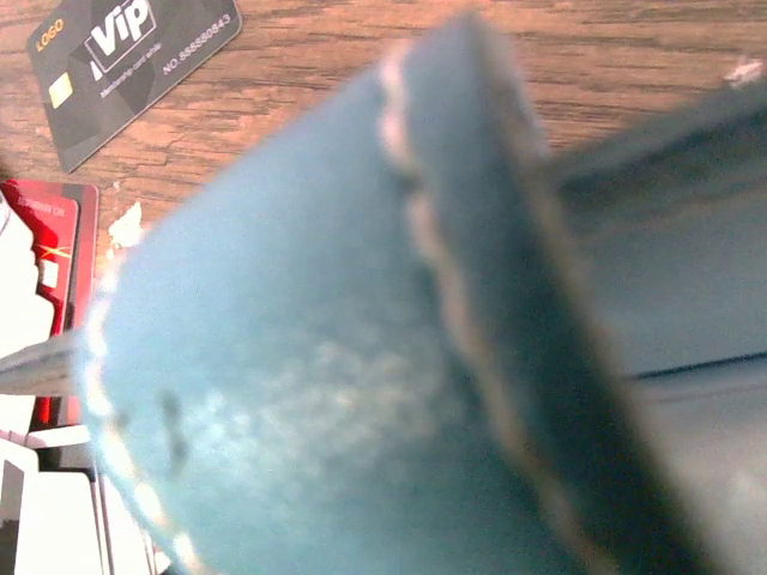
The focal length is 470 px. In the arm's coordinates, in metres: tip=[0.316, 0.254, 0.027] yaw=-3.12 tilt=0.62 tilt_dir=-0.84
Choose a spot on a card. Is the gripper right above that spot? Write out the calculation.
Card: pixel (108, 56)
Spot straight below the gripper: (410, 439)
Offset right in the picture: about -0.103 m
Offset up in the picture: about 0.108 m
Picture right, in the arm's axes = (cos(yaw), sin(yaw)) = (cos(-3.12), sin(-3.12)) = (-1.000, -0.022)
Picture up, in the arm's axes = (-sin(yaw), cos(yaw)) = (0.022, -1.000)
Move = offset right * picture right + offset up * picture up = -0.103 * (-1.000, -0.022) + 0.108 * (0.022, -1.000) = (0.105, -0.106) m
New position = tip + move = (0.316, 0.254) + (0.105, -0.106) = (0.421, 0.148) m
Length of the move = sqrt(0.105^2 + (-0.106)^2) = 0.149 m
Lined up (within 0.02 m)? 0.149 >= 0.02, so no
